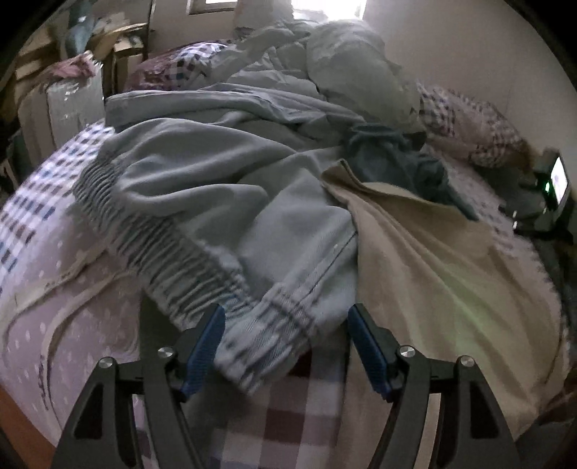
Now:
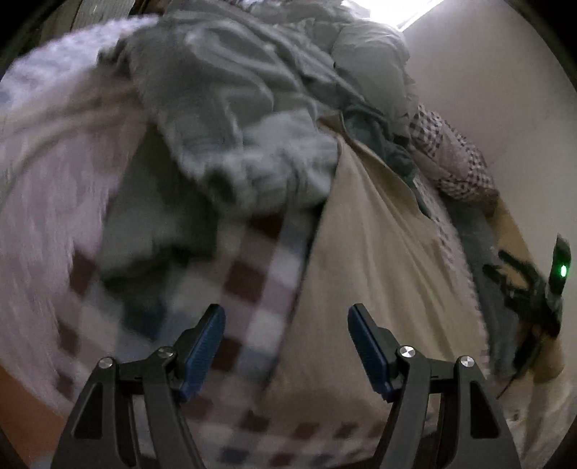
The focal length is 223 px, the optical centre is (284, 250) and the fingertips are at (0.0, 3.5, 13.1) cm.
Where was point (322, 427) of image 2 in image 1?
out of view
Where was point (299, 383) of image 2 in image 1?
out of view
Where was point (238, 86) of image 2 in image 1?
[207, 207]
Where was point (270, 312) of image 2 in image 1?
[313, 445]
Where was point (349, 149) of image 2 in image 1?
[369, 205]
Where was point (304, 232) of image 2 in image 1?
[340, 349]
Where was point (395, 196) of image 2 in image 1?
[435, 219]
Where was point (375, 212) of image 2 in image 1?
[415, 278]
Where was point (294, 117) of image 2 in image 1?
[294, 190]
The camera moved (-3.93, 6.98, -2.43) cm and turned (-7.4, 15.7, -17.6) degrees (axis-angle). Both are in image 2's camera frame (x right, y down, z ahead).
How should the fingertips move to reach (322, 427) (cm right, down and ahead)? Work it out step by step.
Match in image 1: out of view, so can't triangulate
Depth by eye: about 14.4 cm
Right of the camera: about 3.3 cm
Down from the camera: about 15.3 cm
From the fingertips = (right, down, depth) - fingertips = (3.3, 15.3, 14.4) - (0.0, 3.5, 13.1) = (3.3, 11.8, 1.3) cm
Between the fingers? no
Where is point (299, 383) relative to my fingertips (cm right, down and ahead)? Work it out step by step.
Match in image 1: out of view, so can't triangulate
Depth by eye: about 13.4 cm
Right of the camera: about 1.1 cm
Down from the camera: about 9.2 cm
From the fingertips = (right, down, depth) - fingertips = (1.1, 9.2, 13.4) - (0.0, 3.5, 13.1) = (1.1, 5.7, 0.3) cm
Between the fingers? no
